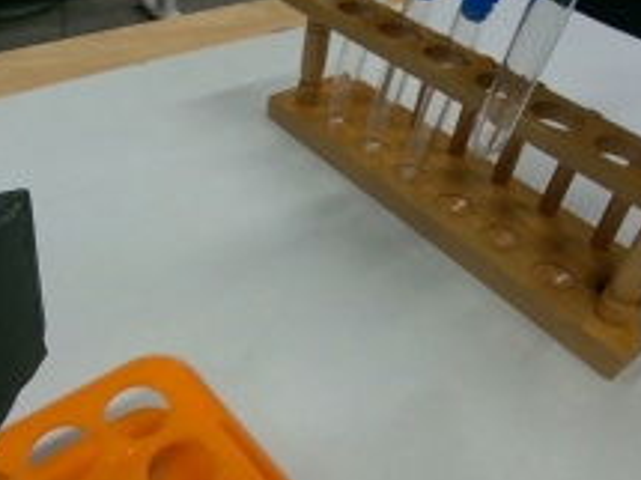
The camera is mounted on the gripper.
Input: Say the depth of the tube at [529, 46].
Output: around 219 millimeters
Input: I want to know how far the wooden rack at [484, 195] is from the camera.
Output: around 346 millimeters
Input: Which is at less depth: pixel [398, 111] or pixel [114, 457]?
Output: pixel [114, 457]
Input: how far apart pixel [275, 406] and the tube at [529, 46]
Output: around 159 millimeters
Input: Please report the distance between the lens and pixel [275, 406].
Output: around 251 millimeters
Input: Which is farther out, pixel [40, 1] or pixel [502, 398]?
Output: pixel [40, 1]
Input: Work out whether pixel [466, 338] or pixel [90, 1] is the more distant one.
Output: pixel [90, 1]
